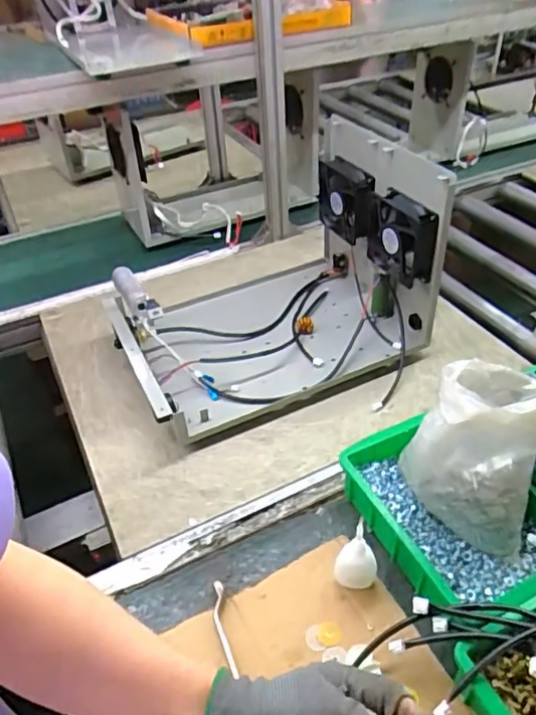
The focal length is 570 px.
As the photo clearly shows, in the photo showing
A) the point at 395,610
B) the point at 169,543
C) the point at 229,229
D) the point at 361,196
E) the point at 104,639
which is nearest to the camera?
the point at 104,639

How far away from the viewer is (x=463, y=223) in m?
1.438

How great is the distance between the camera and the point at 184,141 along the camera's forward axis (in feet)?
5.861

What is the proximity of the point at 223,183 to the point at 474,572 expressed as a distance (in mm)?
1158

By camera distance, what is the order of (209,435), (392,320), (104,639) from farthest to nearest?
(392,320), (209,435), (104,639)

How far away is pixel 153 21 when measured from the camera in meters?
1.137

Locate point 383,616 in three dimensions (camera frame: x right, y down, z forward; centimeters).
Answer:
(12.5, 28.1, 61.2)

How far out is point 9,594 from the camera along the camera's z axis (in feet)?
1.215

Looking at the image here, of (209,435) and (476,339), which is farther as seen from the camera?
(476,339)

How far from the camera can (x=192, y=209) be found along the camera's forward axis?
1317 mm

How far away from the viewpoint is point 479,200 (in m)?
1.422

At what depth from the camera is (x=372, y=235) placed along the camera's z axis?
94.0 centimetres

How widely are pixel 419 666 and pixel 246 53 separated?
3.319 feet

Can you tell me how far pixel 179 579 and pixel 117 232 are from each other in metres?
0.909

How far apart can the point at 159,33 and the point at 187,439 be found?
0.792 m

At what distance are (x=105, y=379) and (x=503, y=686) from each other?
70.7 centimetres

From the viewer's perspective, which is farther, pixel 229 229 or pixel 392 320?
pixel 229 229

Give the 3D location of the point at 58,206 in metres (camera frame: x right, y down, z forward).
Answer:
(-0.541, -0.391, 1.473)

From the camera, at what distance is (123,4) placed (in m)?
1.211

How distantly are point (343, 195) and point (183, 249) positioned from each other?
0.443 meters

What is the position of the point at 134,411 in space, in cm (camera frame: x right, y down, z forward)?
(-20.7, 8.4, 88.2)

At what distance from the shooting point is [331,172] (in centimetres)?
98.1

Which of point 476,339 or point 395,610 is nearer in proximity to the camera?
point 395,610
